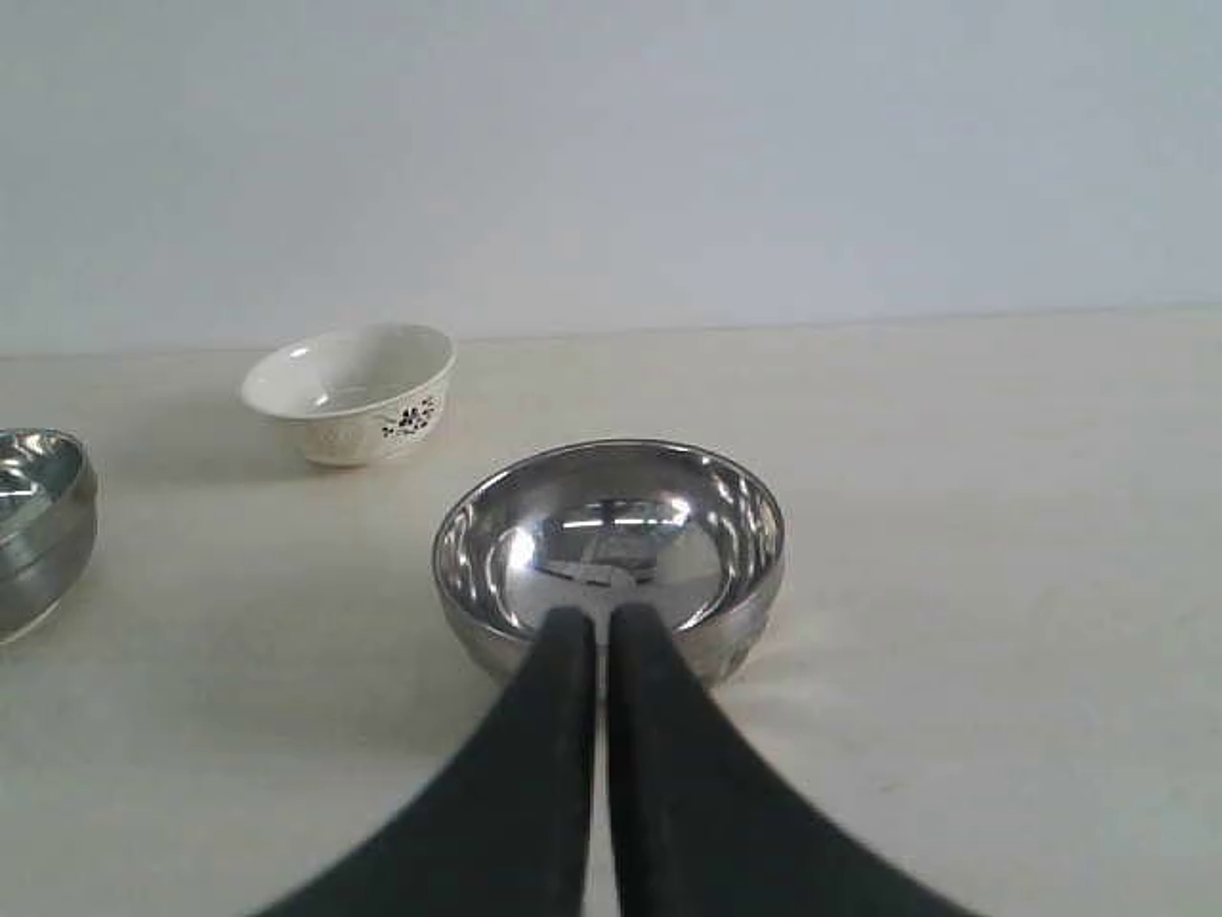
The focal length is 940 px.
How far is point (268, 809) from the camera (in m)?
0.35
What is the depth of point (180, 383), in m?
0.71
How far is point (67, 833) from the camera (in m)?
0.35
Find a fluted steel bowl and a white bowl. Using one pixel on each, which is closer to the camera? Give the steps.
Fluted steel bowl: pixel (596, 526), depth ≈ 41.2 cm
White bowl: pixel (358, 411), depth ≈ 51.5 cm
Depths: 41.2 < 51.5
Answer: fluted steel bowl
